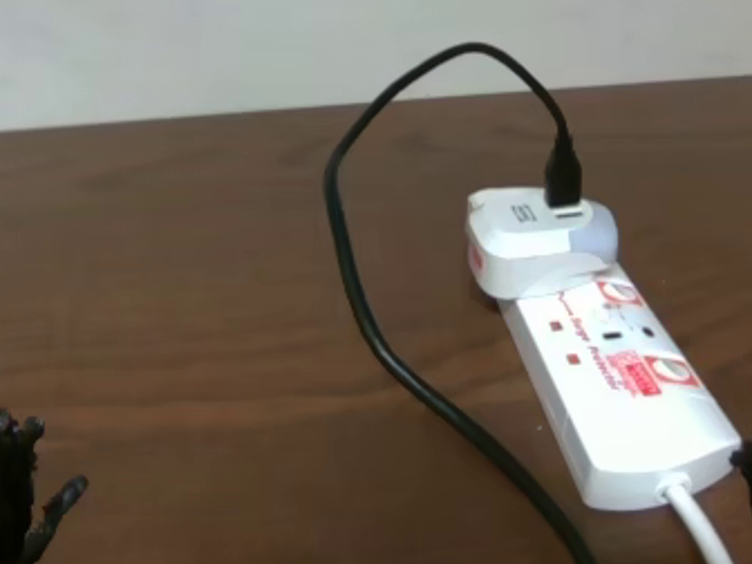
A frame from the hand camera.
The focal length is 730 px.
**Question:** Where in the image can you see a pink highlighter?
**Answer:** I don't see a pink highlighter.

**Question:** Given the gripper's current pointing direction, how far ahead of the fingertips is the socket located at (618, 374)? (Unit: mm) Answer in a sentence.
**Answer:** Along where the gripper points, the separation between its tips and the socket located at (618, 374) is 179 mm.

